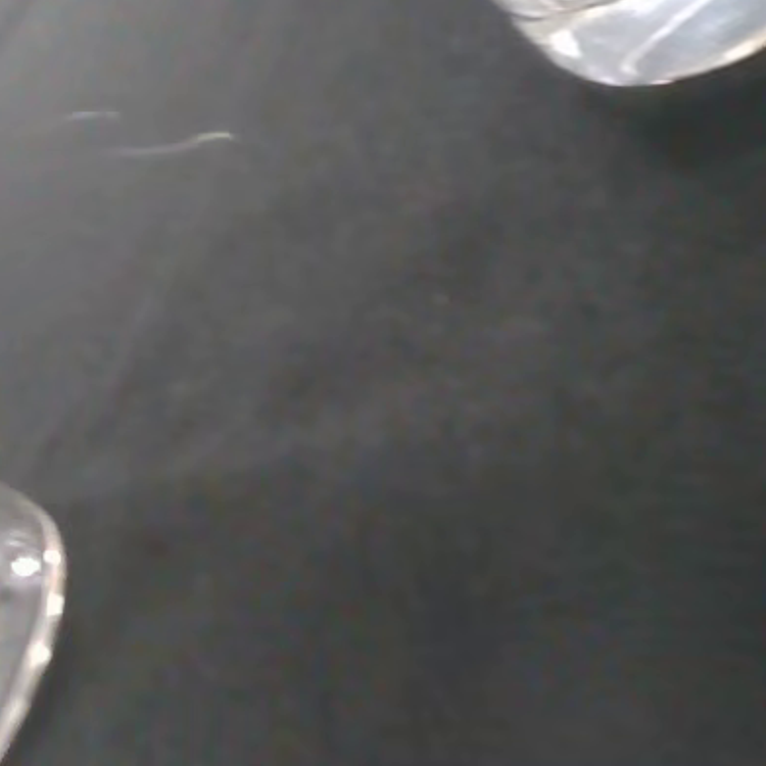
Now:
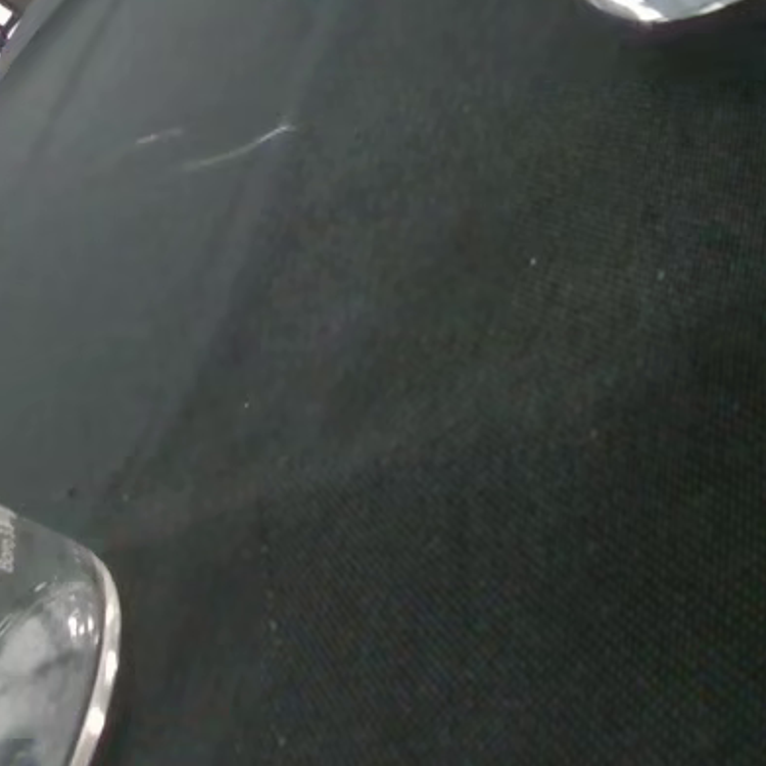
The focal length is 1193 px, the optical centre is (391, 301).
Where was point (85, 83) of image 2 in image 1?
[16, 42]
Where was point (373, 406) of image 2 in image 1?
[305, 399]
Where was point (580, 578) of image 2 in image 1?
[475, 558]
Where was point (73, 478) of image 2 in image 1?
[9, 435]
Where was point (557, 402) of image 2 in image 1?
[465, 414]
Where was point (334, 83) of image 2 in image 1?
[278, 95]
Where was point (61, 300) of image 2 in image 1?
out of view
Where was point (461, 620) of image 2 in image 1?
[375, 584]
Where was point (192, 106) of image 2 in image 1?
[134, 90]
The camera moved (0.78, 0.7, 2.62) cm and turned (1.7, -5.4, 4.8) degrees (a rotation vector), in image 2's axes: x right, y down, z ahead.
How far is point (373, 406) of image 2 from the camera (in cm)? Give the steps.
Same point in image 1: (305, 399)
Lens distortion: small
Without the rotation = (305, 399) rotated by (-1.7, 5.4, -4.8) degrees = (427, 437)
Parallax in x = 427 − 373 = 54 px
Pixels from centre = 427 − 391 = 36 px
Depth = (focal length × move right − pixels from centre × move ahead) ÷ parallax = (1193 × 0.78 − 36 × 2.62) ÷ 54 = (930.54 − 94.32) ÷ 54 = 836.22 ÷ 54 = 15.5 cm
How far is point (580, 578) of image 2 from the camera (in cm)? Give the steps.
Same point in image 1: (475, 558)
Lens distortion: small
Without the rotation = (475, 558) rotated by (-1.7, 5.4, -4.8) degrees = (613, 586)
Parallax in x = 613 − 580 = 33 px
Pixels from centre = 613 − 391 = 222 px
Depth = (focal length × move right − pixels from centre × move ahead) ÷ parallax = (1193 × 0.78 − 222 × 2.62) ÷ 33 = (930.54 − 581.64) ÷ 33 = 348.9 ÷ 33 = 10.6 cm
